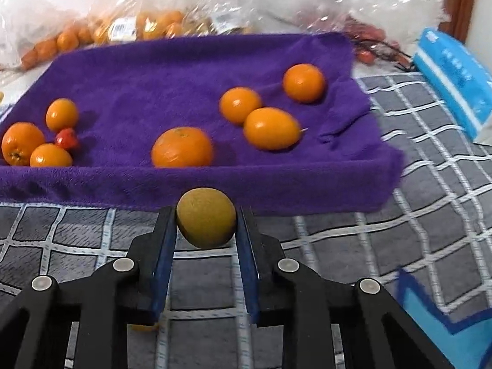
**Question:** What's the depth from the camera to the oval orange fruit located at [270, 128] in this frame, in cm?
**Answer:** 19 centimetres.

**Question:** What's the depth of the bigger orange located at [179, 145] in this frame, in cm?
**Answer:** 17 centimetres.

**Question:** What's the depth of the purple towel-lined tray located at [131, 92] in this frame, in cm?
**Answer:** 28 centimetres.

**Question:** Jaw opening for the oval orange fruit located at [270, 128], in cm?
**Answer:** 4 centimetres.

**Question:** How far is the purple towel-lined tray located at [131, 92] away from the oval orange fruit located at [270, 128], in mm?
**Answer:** 164 millimetres.

